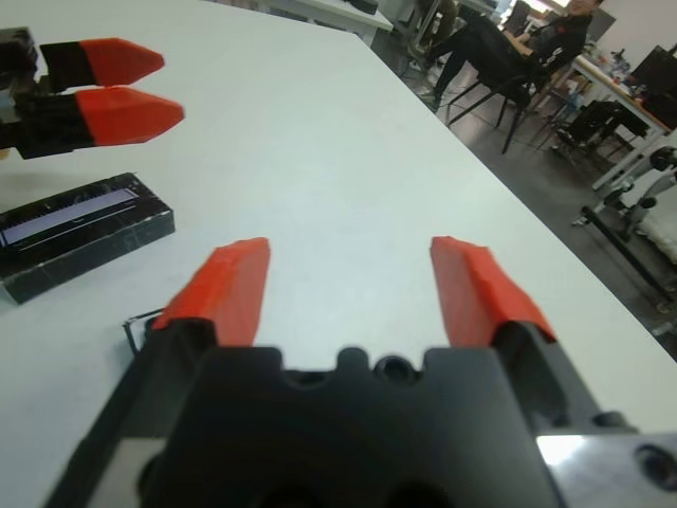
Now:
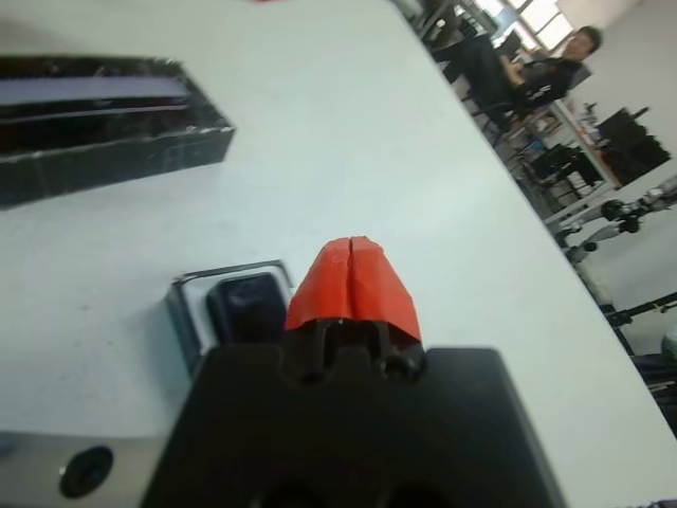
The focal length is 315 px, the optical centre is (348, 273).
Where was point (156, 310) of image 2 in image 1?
[122, 342]
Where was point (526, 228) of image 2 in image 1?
[497, 213]
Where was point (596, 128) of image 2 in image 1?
[631, 75]
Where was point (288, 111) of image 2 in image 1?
[231, 176]
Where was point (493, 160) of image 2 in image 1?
[463, 154]
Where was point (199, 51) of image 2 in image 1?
[158, 152]
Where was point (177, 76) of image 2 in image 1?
[128, 186]
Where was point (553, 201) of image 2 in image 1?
[602, 161]
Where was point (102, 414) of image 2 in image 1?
[89, 406]
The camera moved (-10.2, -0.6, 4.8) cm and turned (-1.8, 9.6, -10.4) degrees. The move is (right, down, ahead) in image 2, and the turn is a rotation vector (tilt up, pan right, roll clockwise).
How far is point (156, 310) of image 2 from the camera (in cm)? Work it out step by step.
Same point in image 1: (122, 342)
Lens distortion: small
With the camera's turn undone = (122, 342) rotated by (1.8, -9.6, 10.4) degrees = (22, 288)
Parallax in x = 22 - 156 = -134 px
Pixels from centre = 22 - 348 = -326 px
Depth = (focal length · move right - pixels from centre · move ahead) / parallax = (315 · (-10.2) - (-326) · 4.8) / (-134) = (-3213 - (-1564.8)) / (-134) = -1648.2 / (-134) = 12.3 cm
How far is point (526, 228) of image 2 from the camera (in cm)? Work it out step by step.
Same point in image 1: (497, 213)
Lens distortion: small
With the camera's turn undone = (497, 213) rotated by (1.8, -9.6, 10.4) degrees = (446, 229)
Parallax in x = 446 - 526 = -80 px
Pixels from centre = 446 - 348 = 98 px
Depth = (focal length · move right - pixels from centre · move ahead) / parallax = (315 · (-10.2) - 98 · 4.8) / (-80) = (-3213 - 470.4) / (-80) = -3683.4 / (-80) = 46.0 cm
